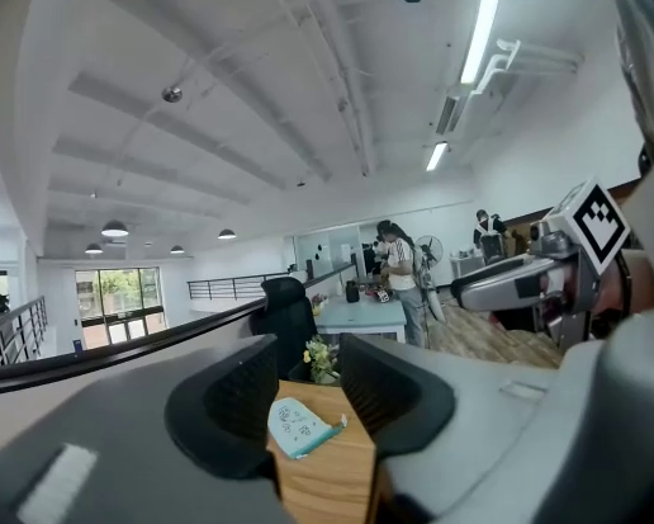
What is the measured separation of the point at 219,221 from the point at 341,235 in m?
4.343

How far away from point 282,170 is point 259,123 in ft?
6.435

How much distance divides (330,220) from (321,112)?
314.8 centimetres

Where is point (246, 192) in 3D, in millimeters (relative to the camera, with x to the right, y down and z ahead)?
(-2557, -2207, 5491)

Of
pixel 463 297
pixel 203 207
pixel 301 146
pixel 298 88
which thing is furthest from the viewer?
pixel 203 207

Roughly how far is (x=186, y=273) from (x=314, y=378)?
7.002 meters

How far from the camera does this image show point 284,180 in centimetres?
542.9

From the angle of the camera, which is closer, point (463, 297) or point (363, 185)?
point (463, 297)

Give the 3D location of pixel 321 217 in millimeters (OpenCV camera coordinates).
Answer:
(-166, -1332, 5598)

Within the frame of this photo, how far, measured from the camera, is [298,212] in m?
5.721

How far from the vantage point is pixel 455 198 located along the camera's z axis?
4532mm

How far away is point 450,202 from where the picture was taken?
458.5 cm

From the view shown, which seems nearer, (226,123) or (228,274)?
(226,123)

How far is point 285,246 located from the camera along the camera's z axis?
574.0 cm

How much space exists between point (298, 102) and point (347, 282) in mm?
2820

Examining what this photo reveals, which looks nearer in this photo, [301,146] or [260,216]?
[301,146]

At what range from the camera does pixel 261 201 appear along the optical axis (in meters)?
5.874

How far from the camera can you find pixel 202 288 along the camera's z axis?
19.325 ft

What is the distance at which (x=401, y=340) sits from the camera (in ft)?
4.033

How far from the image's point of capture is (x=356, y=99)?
2176mm

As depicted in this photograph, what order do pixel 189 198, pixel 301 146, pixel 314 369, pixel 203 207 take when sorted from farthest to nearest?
1. pixel 203 207
2. pixel 189 198
3. pixel 301 146
4. pixel 314 369

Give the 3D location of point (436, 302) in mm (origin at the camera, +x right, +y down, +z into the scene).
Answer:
(1043, 398, 1698)

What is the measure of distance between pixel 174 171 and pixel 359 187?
4.946 meters
